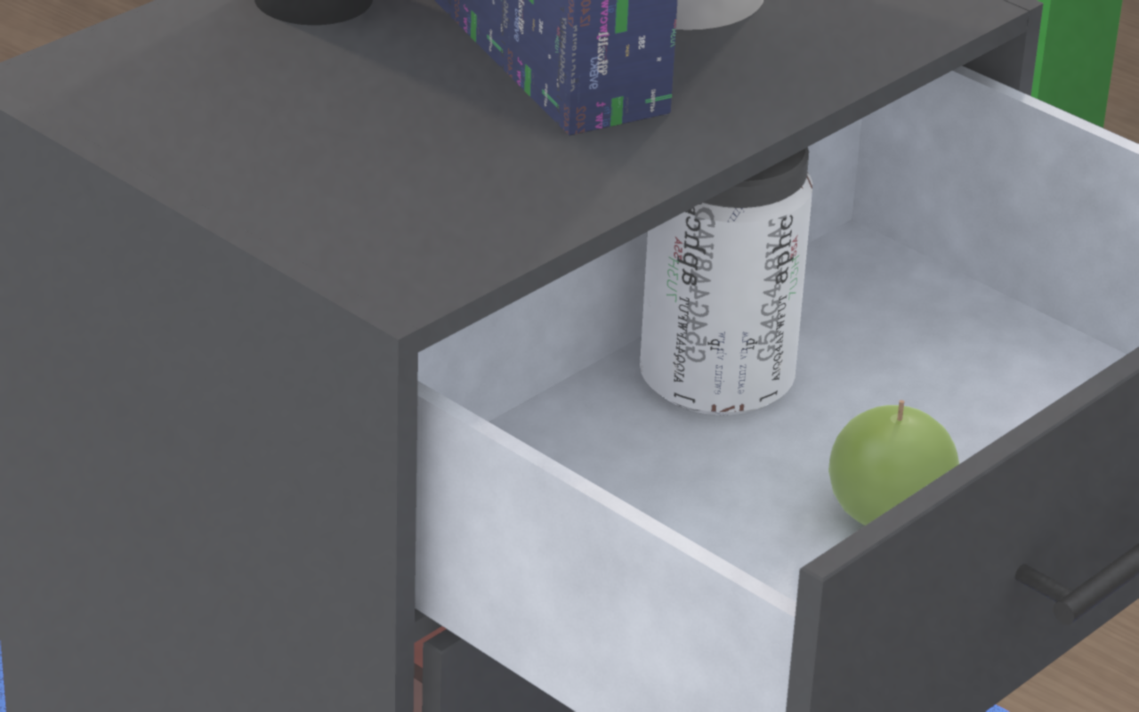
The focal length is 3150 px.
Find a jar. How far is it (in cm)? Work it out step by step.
Location: (729, 294)
Endpoints: (645, 270), (803, 284)
Apparent span = sqrt((803 - 645)^2 + (284 - 270)^2) = 159 px
Physical span ≈ 7.7 cm
Distance from the camera = focal length * physical span / apparent span = 3150 * 7.7 / 159 = 152.5 cm
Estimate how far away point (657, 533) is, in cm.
129.4
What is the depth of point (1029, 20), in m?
1.610
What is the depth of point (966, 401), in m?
1.586
